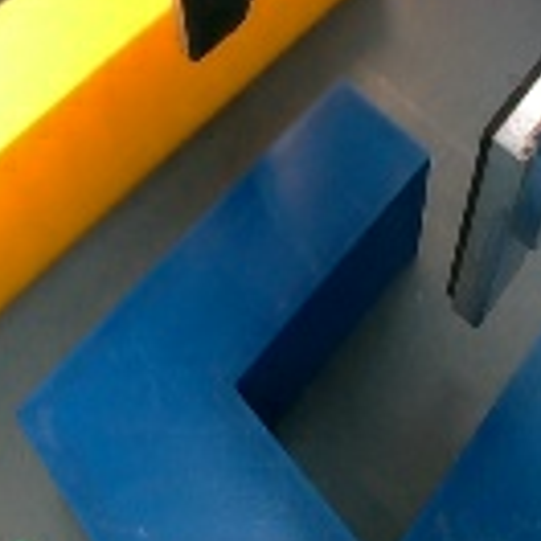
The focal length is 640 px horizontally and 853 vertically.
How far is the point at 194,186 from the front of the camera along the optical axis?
0.642ft

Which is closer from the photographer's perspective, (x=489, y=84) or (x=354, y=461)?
(x=354, y=461)

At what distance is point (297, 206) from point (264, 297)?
0.020 meters

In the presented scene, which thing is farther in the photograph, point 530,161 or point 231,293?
point 231,293

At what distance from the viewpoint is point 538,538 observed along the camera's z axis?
0.114 meters

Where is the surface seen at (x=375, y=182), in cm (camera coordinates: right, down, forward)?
(2.5, -1.6, 15.2)

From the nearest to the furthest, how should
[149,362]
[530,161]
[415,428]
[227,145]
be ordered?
[530,161] → [149,362] → [415,428] → [227,145]

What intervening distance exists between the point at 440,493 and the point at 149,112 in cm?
11.6

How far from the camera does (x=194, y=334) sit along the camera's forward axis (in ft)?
0.454

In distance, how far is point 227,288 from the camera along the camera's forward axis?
0.143m

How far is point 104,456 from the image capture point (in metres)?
0.128

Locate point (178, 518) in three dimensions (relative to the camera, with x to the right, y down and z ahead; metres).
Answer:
(-0.017, 0.035, 0.121)

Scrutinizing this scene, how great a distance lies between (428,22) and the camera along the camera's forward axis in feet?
0.715

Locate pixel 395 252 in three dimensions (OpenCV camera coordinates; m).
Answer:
(0.033, -0.004, 0.166)

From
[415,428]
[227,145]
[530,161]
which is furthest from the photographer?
[227,145]

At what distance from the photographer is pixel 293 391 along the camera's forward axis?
0.519ft

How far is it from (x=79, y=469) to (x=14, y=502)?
0.041 metres

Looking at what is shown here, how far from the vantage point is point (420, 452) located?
0.504 feet

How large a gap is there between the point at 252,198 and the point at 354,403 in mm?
46

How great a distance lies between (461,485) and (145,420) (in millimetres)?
63

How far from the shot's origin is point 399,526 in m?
0.147

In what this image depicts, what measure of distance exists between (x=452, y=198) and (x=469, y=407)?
1.97 inches
